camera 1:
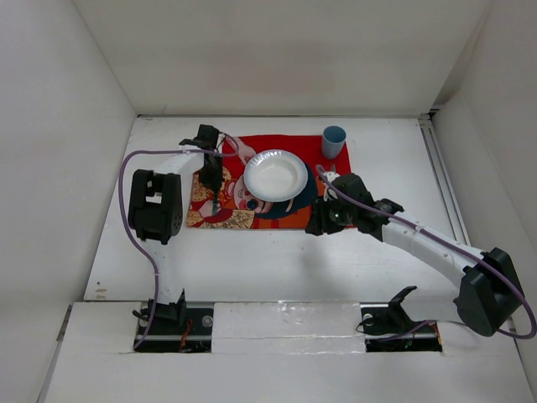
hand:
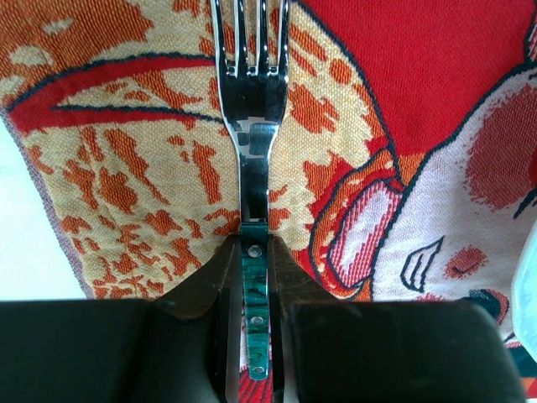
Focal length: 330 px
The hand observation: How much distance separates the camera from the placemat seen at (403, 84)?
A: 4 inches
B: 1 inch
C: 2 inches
A
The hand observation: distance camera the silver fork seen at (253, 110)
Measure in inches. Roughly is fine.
4 inches.
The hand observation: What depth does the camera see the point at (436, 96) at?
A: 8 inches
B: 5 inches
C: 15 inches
B
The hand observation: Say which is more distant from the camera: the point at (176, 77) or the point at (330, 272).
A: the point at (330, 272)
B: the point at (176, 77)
A
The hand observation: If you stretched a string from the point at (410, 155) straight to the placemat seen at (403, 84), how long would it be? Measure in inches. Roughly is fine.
1 inch.
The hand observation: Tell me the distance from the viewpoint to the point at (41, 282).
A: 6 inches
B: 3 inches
A
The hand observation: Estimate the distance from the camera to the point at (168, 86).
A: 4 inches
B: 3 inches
A
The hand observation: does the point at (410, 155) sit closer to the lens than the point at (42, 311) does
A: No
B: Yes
A
